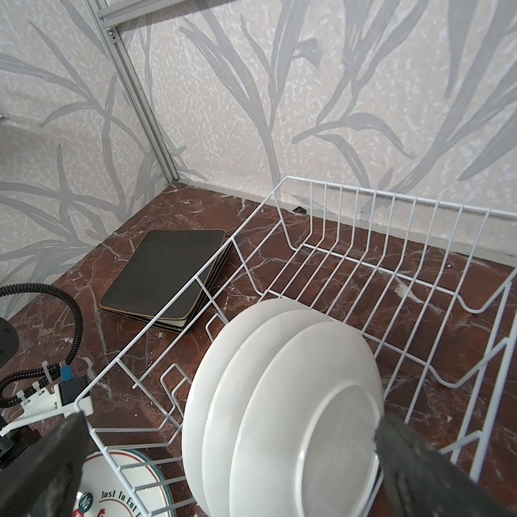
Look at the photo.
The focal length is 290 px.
If the smaller plate seen at (x=104, y=499) were picked up and set down at the round plate seen at (x=253, y=356), it would have traveled across the image to the right.
Pushing the smaller plate seen at (x=104, y=499) to the round plate seen at (x=253, y=356) moves it, in depth from the camera, closer
